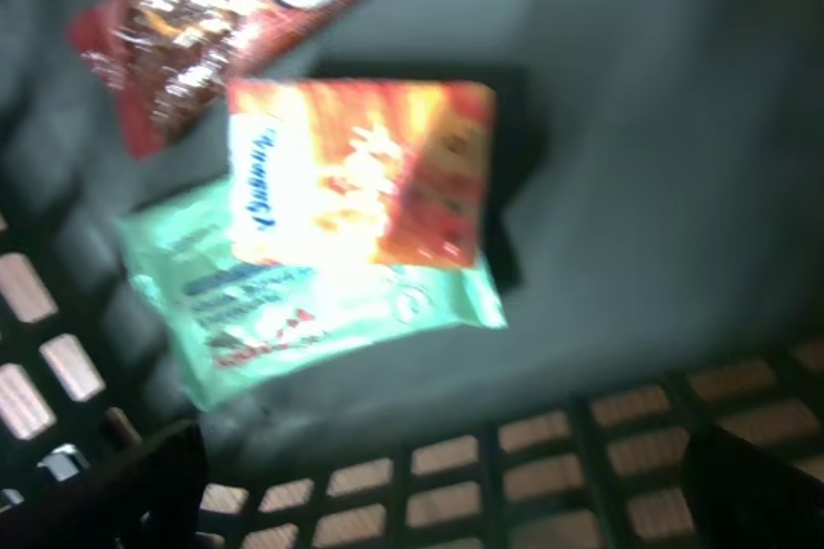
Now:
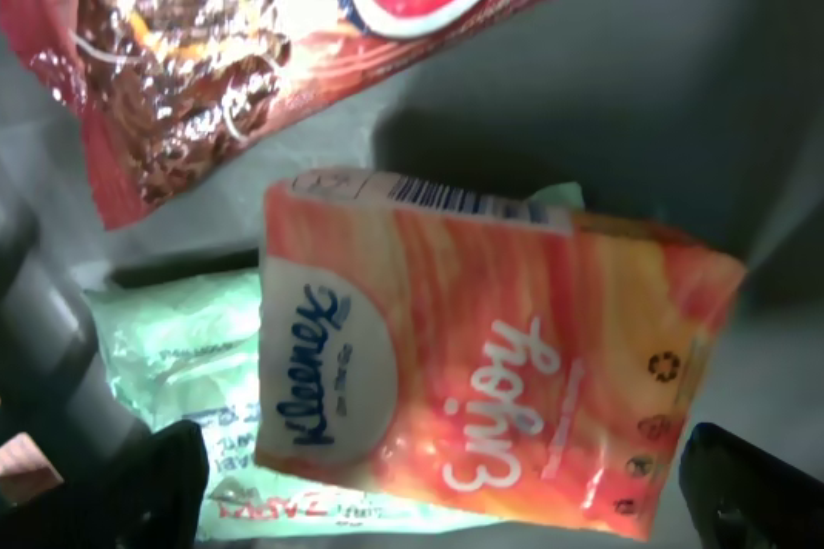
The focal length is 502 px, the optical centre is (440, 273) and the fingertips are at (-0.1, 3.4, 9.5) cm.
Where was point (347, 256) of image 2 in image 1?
[275, 106]
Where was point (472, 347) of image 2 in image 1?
[346, 145]
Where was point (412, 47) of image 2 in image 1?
[315, 15]
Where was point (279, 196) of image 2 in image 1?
[238, 82]
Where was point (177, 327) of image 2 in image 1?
[181, 218]
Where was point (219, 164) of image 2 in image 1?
[204, 102]
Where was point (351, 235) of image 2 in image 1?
[277, 94]
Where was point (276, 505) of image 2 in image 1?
[254, 345]
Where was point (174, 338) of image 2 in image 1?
[179, 226]
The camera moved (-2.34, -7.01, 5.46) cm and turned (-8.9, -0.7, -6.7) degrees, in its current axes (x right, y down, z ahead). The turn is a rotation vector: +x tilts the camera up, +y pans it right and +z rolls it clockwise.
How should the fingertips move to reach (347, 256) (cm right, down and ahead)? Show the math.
Same point in image 1: (275, 106)
Lens distortion: small
With the camera's turn undone = (275, 106) rotated by (8.9, 0.7, 6.7) degrees = (297, -5)
Shift in y = -5 − 256 = -261 px
Pixels from centre = -5 − 273 = -278 px
Depth = (focal length × move down − pixels from centre × move ahead) ÷ shift = (502 × (-7.01) − (-278) × 5.46) ÷ (-261) = (-3519.02 − (-1517.88)) ÷ (-261) = -2001.14 ÷ (-261) = 7.7 cm
Right of the camera = (x − centre x) × depth ÷ focal length = (347 − 440) × 7.7 ÷ 502 = -1.4 cm
Down from the camera = (y − centre y) × depth ÷ focal length = (256 − 273) × 7.7 ÷ 502 = -0.3 cm
From the fingertips = (right, down, depth) − fingertips = (-1.4, -0.3, 7.7) − (-0.1, 3.4, 9.5) = (-1.3, -3.7, -1.8) cm
Would closing now pinch that exact spot? no
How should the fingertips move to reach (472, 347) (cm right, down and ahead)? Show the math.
Same point in image 1: (346, 145)
Lens distortion: small
With the camera's turn undone = (346, 145) rotated by (8.9, 0.7, 6.7) degrees = (368, 48)
Shift in y = 48 − 347 = -299 px
Pixels from centre = 48 − 273 = -225 px
Depth = (focal length × move down − pixels from centre × move ahead) ÷ shift = (502 × (-7.01) − (-225) × 5.46) ÷ (-299) = (-3519.02 − (-1228.5)) ÷ (-299) = -2290.52 ÷ (-299) = 7.7 cm
Right of the camera = (x − centre x) × depth ÷ focal length = (472 − 440) × 7.7 ÷ 502 = 0.5 cm
Down from the camera = (y − centre y) × depth ÷ focal length = (347 − 273) × 7.7 ÷ 502 = 1.1 cm
From the fingertips = (right, down, depth) − fingertips = (0.5, 1.1, 7.7) − (-0.1, 3.4, 9.5) = (0.6, -2.3, -1.8) cm
Would closing now pinch that exact spot? no
